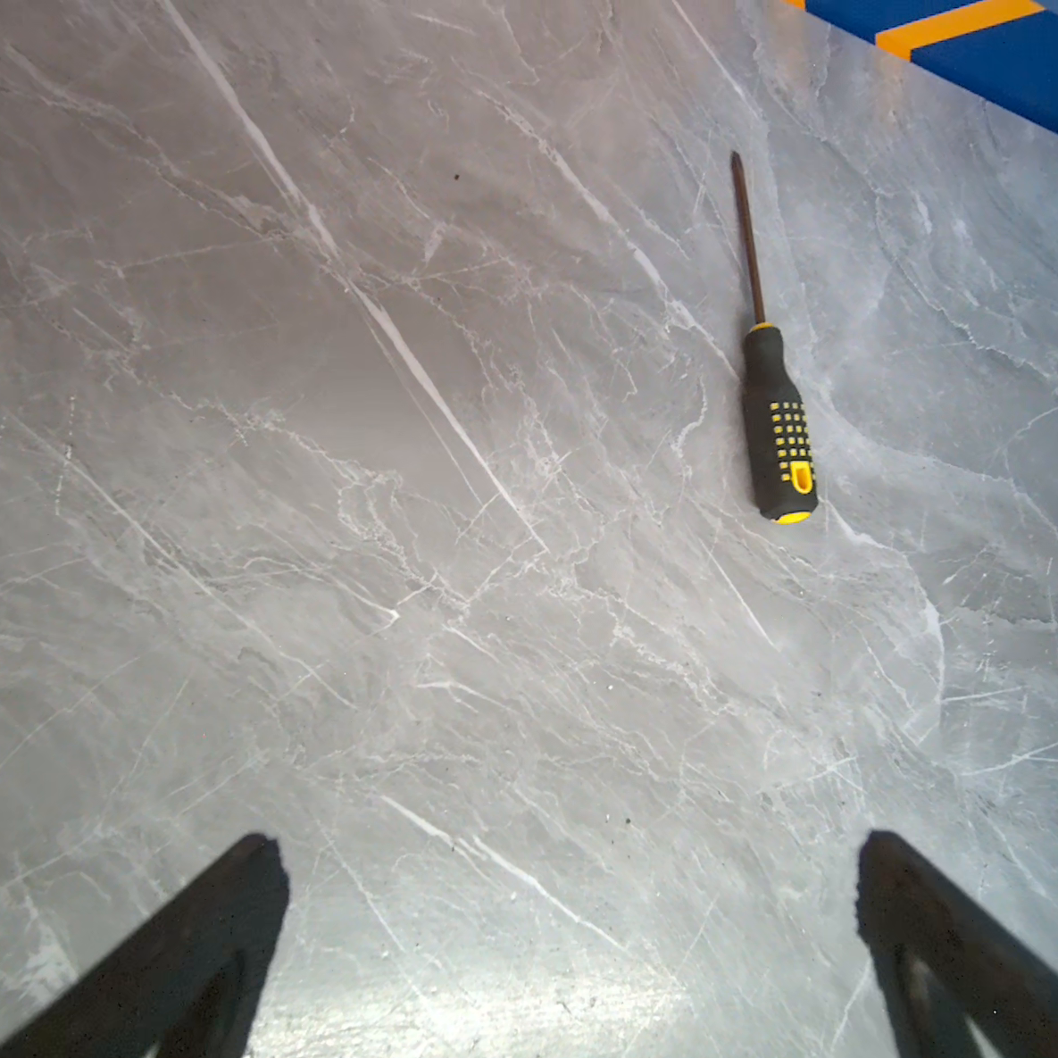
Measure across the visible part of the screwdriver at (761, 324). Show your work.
Actual size ≈ 19.6 cm
Edge pixels: (737, 153), (790, 523)
Size in pixels = √((790 - 737)² + (523 - 153)²) = 374 px
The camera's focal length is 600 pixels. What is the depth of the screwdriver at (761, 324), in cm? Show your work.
Distance from the camera = focal length × actual size / size in pixels = 600 × 19.6 / 374 = 31.4 cm
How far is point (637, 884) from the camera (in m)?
0.266
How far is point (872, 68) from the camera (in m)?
0.377
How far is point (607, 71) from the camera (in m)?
0.311
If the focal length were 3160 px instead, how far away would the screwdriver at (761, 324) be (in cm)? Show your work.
Distance from the camera = focal length × actual size / size in pixels = 3160 × 19.6 / 374 = 165.6 cm
